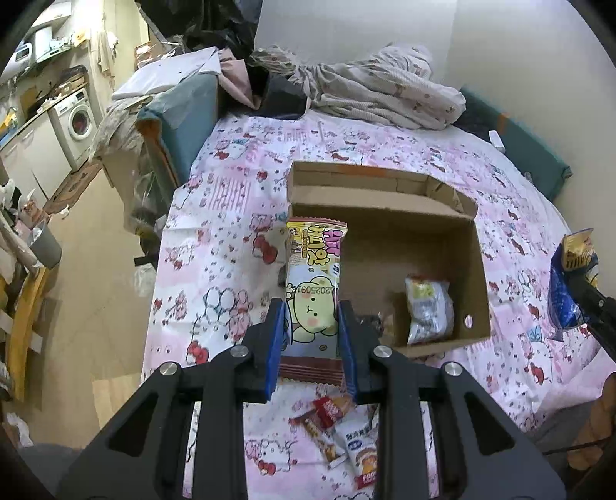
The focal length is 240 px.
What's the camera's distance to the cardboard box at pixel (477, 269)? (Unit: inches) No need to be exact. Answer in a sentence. The z-distance from the camera to the cardboard box at pixel (477, 269) is 11 inches.
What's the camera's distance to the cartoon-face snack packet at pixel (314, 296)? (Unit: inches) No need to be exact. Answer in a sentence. The z-distance from the camera to the cartoon-face snack packet at pixel (314, 296) is 5 inches.
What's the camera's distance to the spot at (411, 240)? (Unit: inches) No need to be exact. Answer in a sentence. The z-distance from the camera to the spot at (411, 240) is 15 inches.
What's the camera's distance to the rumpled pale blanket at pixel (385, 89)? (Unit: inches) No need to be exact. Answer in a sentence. The z-distance from the camera to the rumpled pale blanket at pixel (385, 89) is 32 inches.
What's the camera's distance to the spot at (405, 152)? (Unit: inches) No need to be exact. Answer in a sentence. The z-distance from the camera to the spot at (405, 152) is 27 inches.
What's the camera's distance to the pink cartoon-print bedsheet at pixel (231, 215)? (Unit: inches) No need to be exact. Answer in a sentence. The z-distance from the camera to the pink cartoon-print bedsheet at pixel (231, 215) is 18 inches.
